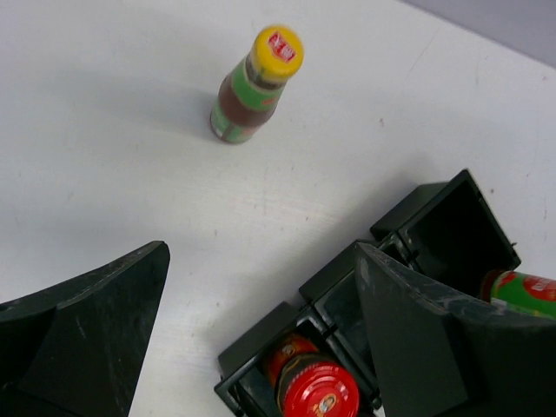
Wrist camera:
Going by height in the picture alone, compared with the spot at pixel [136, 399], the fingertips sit higher.
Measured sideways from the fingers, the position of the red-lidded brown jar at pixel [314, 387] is 4.0 centimeters to the right.
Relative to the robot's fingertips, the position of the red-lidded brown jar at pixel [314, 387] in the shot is lower.
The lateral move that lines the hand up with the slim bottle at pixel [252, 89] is 1.0 centimeters to the left.
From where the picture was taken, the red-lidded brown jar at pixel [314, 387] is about 27.2 centimeters away.
